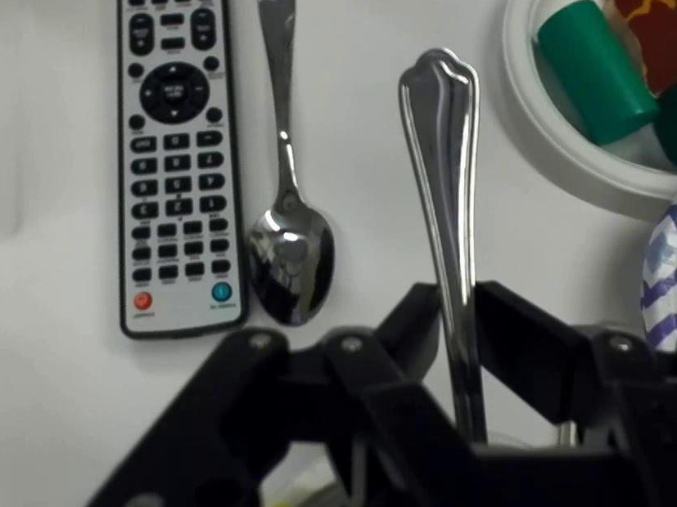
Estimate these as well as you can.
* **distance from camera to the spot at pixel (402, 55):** 289 mm
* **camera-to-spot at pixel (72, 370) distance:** 248 mm
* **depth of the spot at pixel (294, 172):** 270 mm
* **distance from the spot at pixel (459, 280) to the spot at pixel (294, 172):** 132 mm
